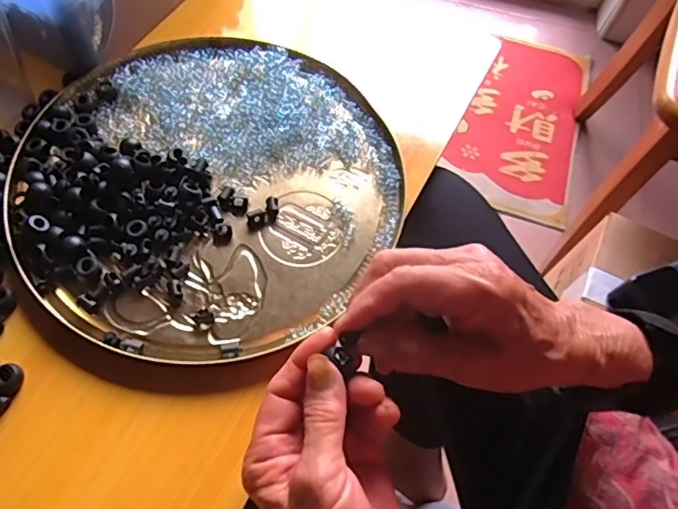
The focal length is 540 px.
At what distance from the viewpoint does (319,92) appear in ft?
1.514

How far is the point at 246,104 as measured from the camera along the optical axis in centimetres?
44.4

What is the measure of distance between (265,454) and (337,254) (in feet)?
0.532

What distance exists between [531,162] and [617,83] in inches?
8.64

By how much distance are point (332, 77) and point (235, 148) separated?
11.5cm

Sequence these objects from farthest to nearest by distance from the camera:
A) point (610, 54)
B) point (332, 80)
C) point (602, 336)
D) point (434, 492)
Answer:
point (610, 54), point (434, 492), point (332, 80), point (602, 336)

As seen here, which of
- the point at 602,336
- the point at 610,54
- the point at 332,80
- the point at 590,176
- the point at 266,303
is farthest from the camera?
the point at 610,54

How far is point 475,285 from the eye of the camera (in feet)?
0.881

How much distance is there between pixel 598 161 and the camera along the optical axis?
1213mm

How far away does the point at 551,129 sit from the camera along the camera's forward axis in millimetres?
1175

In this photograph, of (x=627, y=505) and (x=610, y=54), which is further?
(x=610, y=54)

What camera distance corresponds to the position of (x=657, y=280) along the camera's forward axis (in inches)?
23.99

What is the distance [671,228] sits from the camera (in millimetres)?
1130

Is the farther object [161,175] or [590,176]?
[590,176]

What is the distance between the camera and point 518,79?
125.3cm

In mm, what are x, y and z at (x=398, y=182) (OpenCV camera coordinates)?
(47, -56, 428)

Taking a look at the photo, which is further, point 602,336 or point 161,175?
point 161,175

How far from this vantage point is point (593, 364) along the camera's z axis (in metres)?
0.296

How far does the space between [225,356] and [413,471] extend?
0.444 m

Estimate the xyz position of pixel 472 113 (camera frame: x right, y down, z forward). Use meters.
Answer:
(0.287, -0.305, 1.185)

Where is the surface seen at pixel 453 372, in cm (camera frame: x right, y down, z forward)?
(5.8, 6.1, 28.1)

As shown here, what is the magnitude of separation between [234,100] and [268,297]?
18.0cm

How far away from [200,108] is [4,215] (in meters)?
0.172
